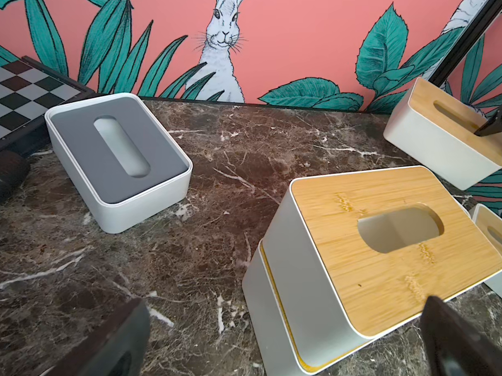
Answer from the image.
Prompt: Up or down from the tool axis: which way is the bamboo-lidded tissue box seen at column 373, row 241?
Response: Down

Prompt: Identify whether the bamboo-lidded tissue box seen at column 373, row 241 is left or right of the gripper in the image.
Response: Right

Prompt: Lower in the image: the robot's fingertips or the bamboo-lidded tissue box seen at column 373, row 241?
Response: The robot's fingertips

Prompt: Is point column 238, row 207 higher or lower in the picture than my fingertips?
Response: Higher

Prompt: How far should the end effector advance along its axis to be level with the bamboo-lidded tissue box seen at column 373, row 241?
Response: Approx. 124 millimeters

